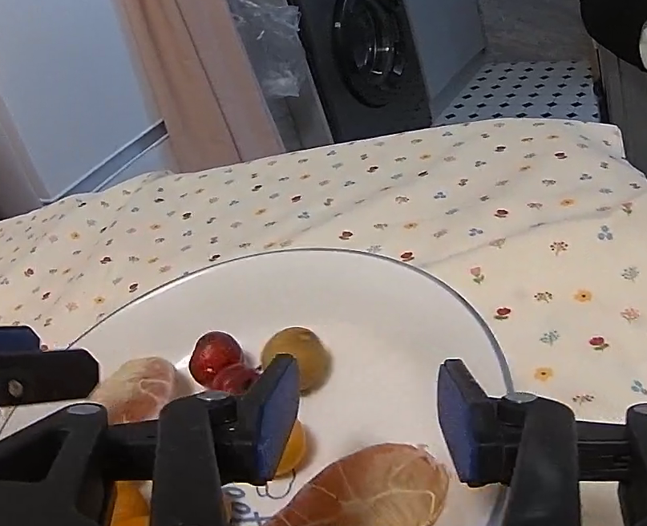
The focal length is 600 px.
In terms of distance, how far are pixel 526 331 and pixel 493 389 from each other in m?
0.067

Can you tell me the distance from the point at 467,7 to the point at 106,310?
2.445 m

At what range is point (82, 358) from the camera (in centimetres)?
19.8

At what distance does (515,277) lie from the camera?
25.6cm

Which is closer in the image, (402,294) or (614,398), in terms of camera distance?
(614,398)

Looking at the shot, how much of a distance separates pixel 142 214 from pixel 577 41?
93.47 inches

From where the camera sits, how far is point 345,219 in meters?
0.356

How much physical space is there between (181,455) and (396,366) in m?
0.153

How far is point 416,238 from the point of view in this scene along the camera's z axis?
319mm

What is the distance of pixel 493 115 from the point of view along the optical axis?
6.957ft

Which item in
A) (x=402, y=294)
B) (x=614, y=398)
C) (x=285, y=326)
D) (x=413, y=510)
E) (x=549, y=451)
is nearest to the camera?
(x=549, y=451)

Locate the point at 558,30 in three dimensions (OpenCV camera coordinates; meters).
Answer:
(1.010, -1.002, 2.312)

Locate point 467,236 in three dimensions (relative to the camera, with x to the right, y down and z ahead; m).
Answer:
(0.073, -0.013, 0.301)

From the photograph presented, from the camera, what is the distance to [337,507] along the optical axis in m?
0.170

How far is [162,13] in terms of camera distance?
3.744 ft

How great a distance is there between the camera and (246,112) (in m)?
1.320

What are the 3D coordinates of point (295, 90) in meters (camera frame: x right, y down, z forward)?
(-0.077, -0.451, 1.524)

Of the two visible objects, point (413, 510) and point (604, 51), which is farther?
point (604, 51)

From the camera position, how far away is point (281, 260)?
26.9cm

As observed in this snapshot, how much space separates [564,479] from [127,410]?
19.7cm

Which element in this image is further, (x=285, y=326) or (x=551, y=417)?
(x=285, y=326)

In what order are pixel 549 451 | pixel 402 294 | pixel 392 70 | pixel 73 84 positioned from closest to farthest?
pixel 549 451 < pixel 402 294 < pixel 73 84 < pixel 392 70

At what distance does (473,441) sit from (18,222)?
0.576m
